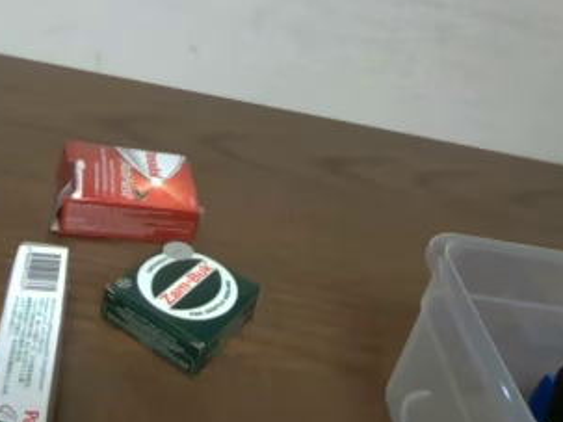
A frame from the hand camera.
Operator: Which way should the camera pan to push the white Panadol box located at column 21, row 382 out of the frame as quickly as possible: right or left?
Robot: Right
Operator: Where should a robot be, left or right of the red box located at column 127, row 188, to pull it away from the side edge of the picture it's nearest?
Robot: Right
